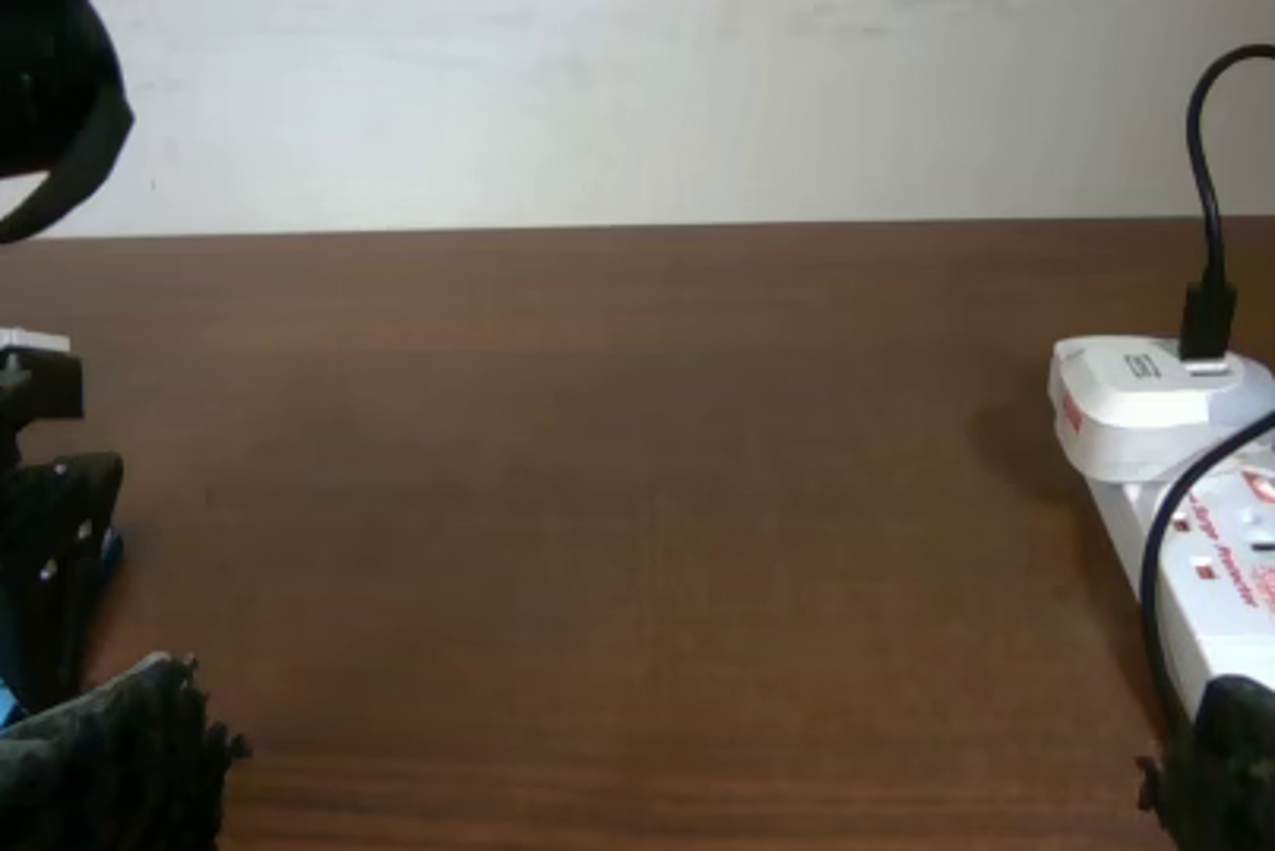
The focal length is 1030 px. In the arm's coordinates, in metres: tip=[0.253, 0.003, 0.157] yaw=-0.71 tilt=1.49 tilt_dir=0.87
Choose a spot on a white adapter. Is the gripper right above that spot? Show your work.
White adapter: pixel (1270, 612)
Going straight down, the gripper lands: below the picture
Error right in the picture ~ 0.157 m
Error up in the picture ~ 0.158 m
Picture right, in the arm's axes = (cos(yaw), sin(yaw)) = (cos(-0.71), sin(-0.71)) = (0.758, -0.652)
Picture up, in the arm's axes = (-sin(yaw), cos(yaw)) = (0.652, 0.758)
Move = error right * picture right + error up * picture up = 0.157 * (0.758, -0.652) + 0.158 * (0.652, 0.758) = (0.222, 0.017) m
New position = tip + move = (0.253, 0.003) + (0.222, 0.017) = (0.475, 0.020) m
Distance to move = sqrt(0.222**2 + 0.017**2) = 0.223 m
Lined up (within 0.02 m)? 0.223 >= 0.02, so no
